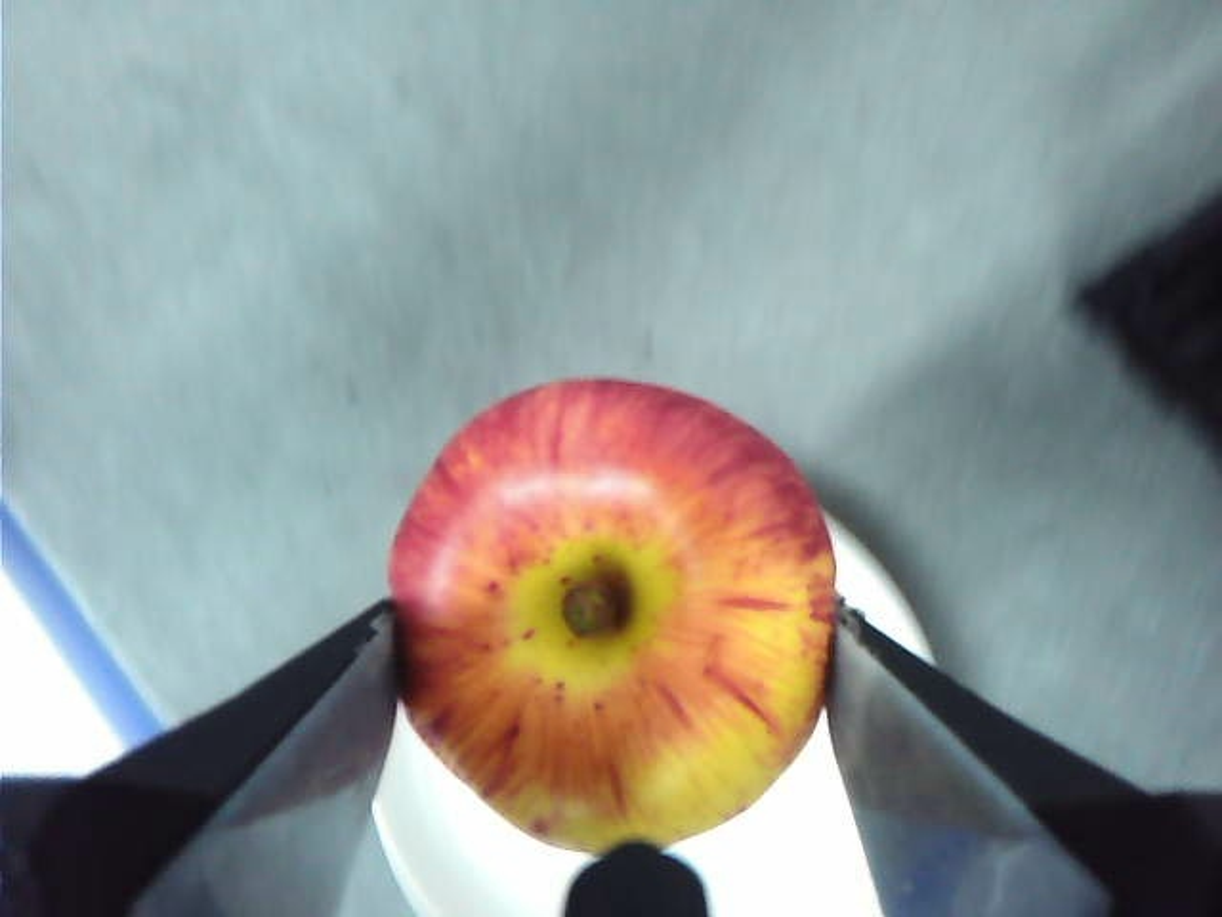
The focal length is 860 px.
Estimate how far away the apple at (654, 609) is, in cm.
12.1
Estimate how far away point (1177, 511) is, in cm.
28.7
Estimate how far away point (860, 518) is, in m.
0.31
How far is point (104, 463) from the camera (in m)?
0.36
